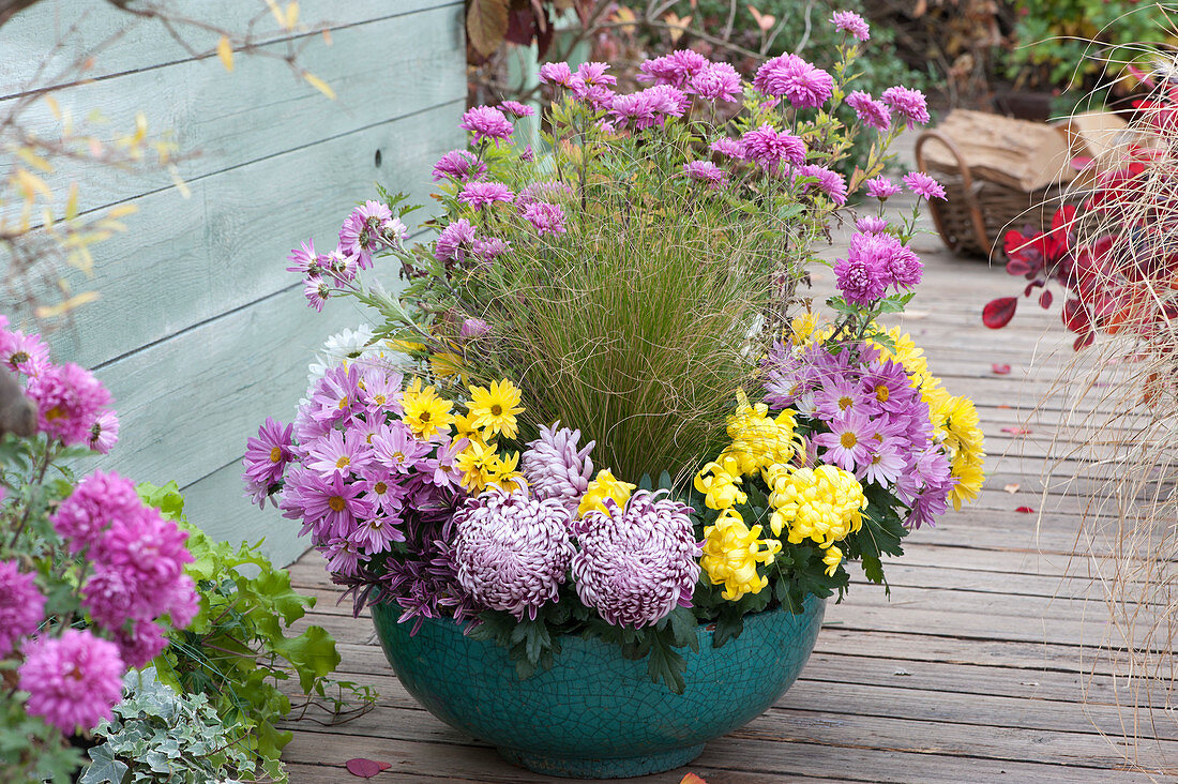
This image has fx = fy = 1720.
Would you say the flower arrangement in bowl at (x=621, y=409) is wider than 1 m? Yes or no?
No
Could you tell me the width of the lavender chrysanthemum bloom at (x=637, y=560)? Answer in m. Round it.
Approx. 0.1 m
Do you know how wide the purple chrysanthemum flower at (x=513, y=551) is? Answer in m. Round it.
Approx. 0.1 m
